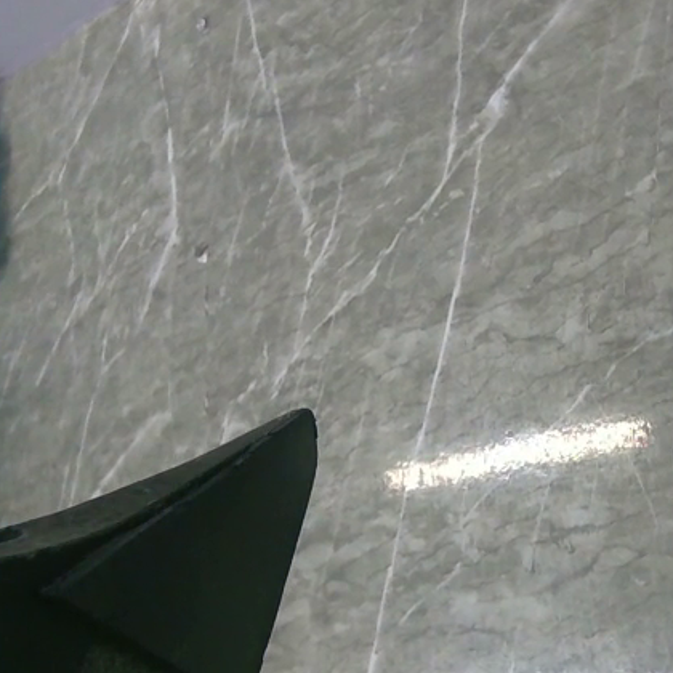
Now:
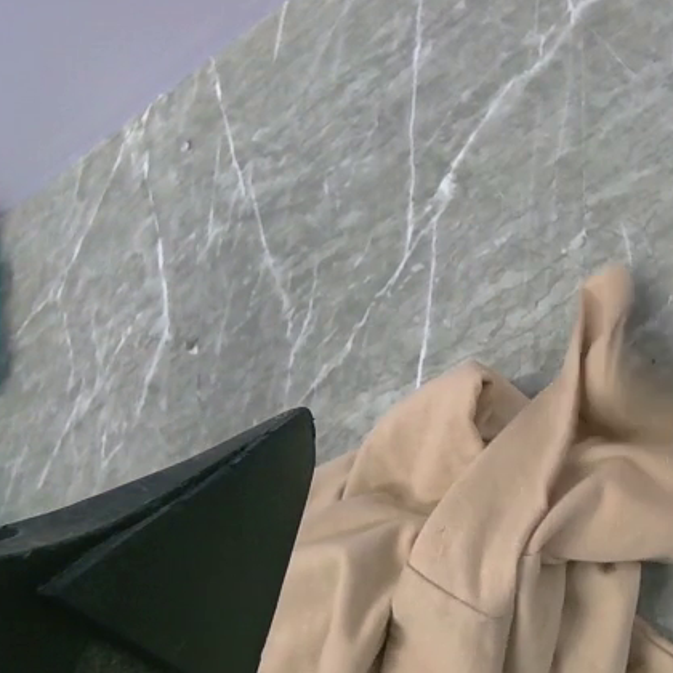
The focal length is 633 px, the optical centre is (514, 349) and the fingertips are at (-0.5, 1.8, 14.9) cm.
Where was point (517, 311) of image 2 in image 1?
[567, 257]
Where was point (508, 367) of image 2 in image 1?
[551, 320]
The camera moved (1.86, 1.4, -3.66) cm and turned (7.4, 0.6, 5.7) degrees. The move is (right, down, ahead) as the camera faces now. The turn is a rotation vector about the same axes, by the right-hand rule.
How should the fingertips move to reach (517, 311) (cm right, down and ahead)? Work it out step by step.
Match in image 1: (567, 257)
Lens distortion: small
Without the rotation = (567, 257) rotated by (-7.4, -0.6, -5.7) degrees = (555, 335)
Shift in x = 555 − 517 = 38 px
Pixels from centre = 555 − 514 = 41 px
Depth = (focal length × move right − pixels from centre × move ahead) ÷ shift = (633 × 1.86 − 41 × (-3.66)) ÷ 38 = (1177.38 − (-150.06)) ÷ 38 = 1327.44 ÷ 38 = 34.9 cm
Right of the camera = (x − centre x) × depth ÷ focal length = (517 − 514) × 34.9 ÷ 633 = 0.2 cm
Down from the camera = (y − centre y) × depth ÷ focal length = (311 − 349) × 34.9 ÷ 633 = -2.1 cm
Offset = (right, down, depth) − fingertips = (0.2, -2.1, 34.9) − (-0.5, 1.8, 14.9) = (0.7, -3.9, 20.0) cm
Is that point where the fingertips would close? no
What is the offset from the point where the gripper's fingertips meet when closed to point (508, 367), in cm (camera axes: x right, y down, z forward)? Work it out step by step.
Match in image 1: (551, 320)
Lens distortion: small
Without the rotation = (551, 320) rotated by (-7.4, -0.6, -5.7) degrees = (545, 399)
Shift in x = 545 − 508 = 37 px
Pixels from centre = 545 − 514 = 31 px
Depth = (focal length × move right − pixels from centre × move ahead) ÷ shift = (633 × 1.86 − 31 × (-3.66)) ÷ 37 = (1177.38 − (-113.46)) ÷ 37 = 1290.84 ÷ 37 = 34.9 cm
Right of the camera = (x − centre x) × depth ÷ focal length = (508 − 514) × 34.9 ÷ 633 = -0.3 cm
Down from the camera = (y − centre y) × depth ÷ focal length = (367 − 349) × 34.9 ÷ 633 = 1.0 cm
Offset = (right, down, depth) − fingertips = (-0.3, 1.0, 34.9) − (-0.5, 1.8, 14.9) = (0.2, -0.8, 20.0) cm
Is that point where the fingertips would close? no
